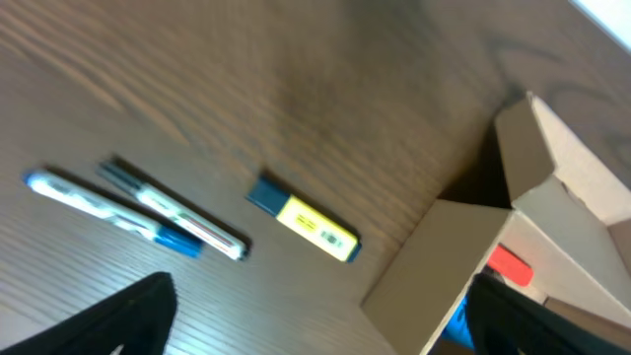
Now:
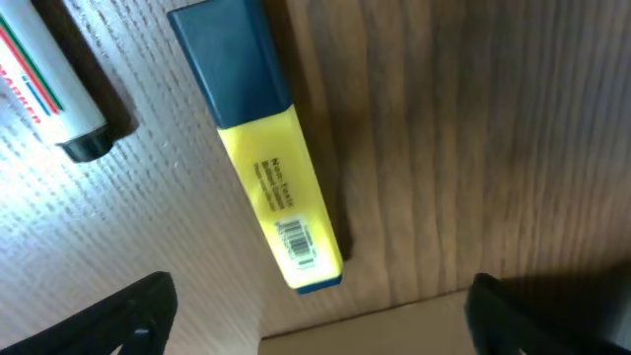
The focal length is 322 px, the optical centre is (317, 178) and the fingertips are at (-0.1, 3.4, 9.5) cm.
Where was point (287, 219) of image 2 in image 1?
[318, 230]
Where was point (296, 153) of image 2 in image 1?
[303, 207]
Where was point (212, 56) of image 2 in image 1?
[260, 197]
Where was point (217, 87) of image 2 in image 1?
[266, 204]
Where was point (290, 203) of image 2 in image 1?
[314, 224]
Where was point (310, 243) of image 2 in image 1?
[334, 235]
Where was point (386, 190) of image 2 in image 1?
[347, 199]
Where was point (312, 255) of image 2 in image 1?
[339, 240]
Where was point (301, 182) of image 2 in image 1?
[313, 216]
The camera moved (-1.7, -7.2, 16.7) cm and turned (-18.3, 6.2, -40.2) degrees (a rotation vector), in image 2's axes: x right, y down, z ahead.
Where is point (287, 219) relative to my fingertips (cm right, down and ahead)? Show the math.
Same point in image 1: (318, 230)
Lens distortion: small
Without the rotation = (318, 230) rotated by (18.3, -6.2, 40.2) degrees = (286, 111)
Shift in y = 111 − 219 = -108 px
Pixels from centre = 111 − 178 = -67 px
Depth = (focal length × move down − pixels from centre × move ahead) ÷ shift = (322 × (-7.2) − (-67) × 16.7) ÷ (-108) = (-2318.4 − (-1118.9)) ÷ (-108) = -1199.5 ÷ (-108) = 11.1 cm
Right of the camera = (x − centre x) × depth ÷ focal length = (287 − 317) × 11.1 ÷ 322 = -1.0 cm
Down from the camera = (y − centre y) × depth ÷ focal length = (219 − 178) × 11.1 ÷ 322 = 1.4 cm
From the fingertips = (right, down, depth) − fingertips = (-1.0, 1.4, 11.1) − (-0.1, 3.4, 9.5) = (-0.9, -2.0, 1.6) cm
Between the fingers? no
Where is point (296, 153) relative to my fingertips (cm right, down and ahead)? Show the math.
Same point in image 1: (303, 207)
Lens distortion: small
Without the rotation = (303, 207) rotated by (18.3, -6.2, 40.2) degrees = (289, 82)
Shift in y = 82 − 153 = -71 px
Pixels from centre = 82 − 178 = -96 px
Depth = (focal length × move down − pixels from centre × move ahead) ÷ shift = (322 × (-7.2) − (-96) × 16.7) ÷ (-71) = (-2318.4 − (-1603.2)) ÷ (-71) = -715.2 ÷ (-71) = 10.1 cm
Right of the camera = (x − centre x) × depth ÷ focal length = (296 − 317) × 10.1 ÷ 322 = -0.7 cm
Down from the camera = (y − centre y) × depth ÷ focal length = (153 − 178) × 10.1 ÷ 322 = -0.8 cm
From the fingertips = (right, down, depth) − fingertips = (-0.7, -0.8, 10.1) − (-0.1, 3.4, 9.5) = (-0.6, -4.2, 0.6) cm
Between the fingers? no
